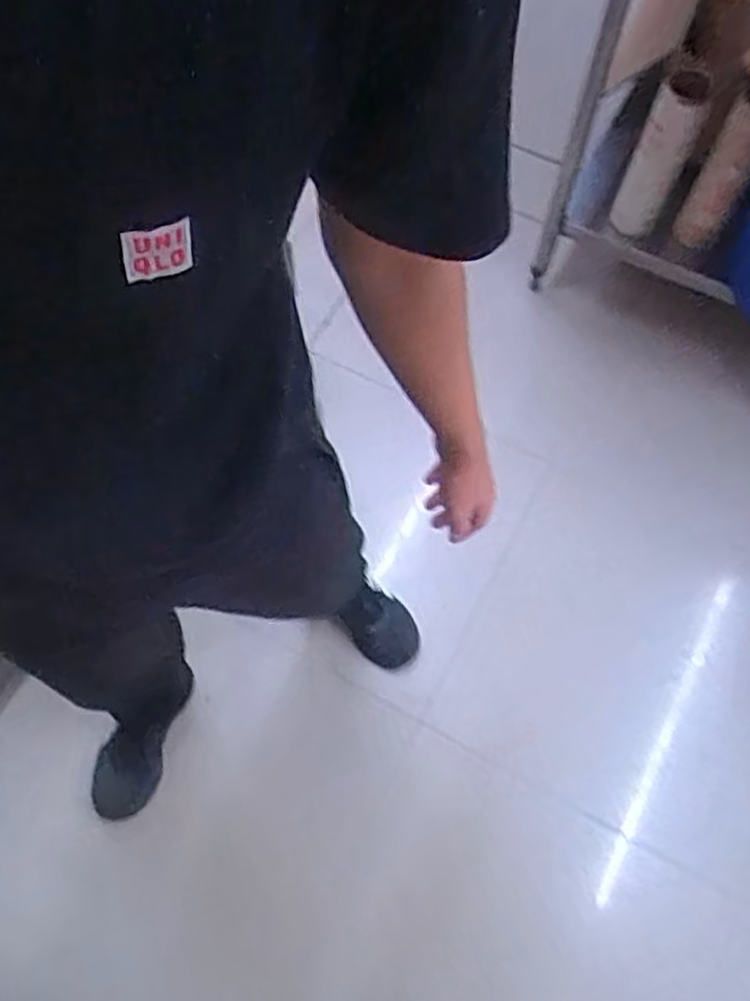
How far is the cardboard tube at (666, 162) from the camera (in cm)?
151.3
